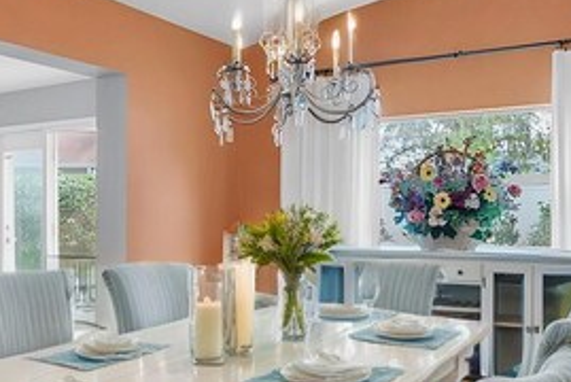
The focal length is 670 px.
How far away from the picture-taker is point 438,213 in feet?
12.7

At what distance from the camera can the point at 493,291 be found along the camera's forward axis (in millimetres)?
3822

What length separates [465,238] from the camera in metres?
3.91

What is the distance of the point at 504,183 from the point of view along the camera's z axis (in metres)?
4.32

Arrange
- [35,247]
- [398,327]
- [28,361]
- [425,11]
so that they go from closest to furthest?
[28,361] → [398,327] → [425,11] → [35,247]

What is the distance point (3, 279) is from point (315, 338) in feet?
3.55

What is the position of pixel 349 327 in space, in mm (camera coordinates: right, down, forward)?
(225, 505, 2488)

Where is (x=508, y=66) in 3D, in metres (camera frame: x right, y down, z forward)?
(1.35, -0.76, 4.34)

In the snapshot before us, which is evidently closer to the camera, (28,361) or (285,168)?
(28,361)

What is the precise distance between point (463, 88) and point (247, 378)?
3.20 m

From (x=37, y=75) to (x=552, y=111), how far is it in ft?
13.0

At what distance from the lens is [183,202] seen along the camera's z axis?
4574 millimetres

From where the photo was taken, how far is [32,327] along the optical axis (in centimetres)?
225

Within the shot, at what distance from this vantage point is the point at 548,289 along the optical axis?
12.4 ft

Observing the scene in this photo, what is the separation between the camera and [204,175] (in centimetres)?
480

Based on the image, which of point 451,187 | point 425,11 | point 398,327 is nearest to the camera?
point 398,327

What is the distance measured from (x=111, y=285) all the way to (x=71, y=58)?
1.61 metres

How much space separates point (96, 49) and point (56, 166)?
271 cm

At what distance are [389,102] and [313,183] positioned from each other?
745 mm

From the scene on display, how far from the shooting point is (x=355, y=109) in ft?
7.92

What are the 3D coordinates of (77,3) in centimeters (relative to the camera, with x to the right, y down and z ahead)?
(-117, -105, 372)

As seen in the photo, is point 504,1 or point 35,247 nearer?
point 504,1
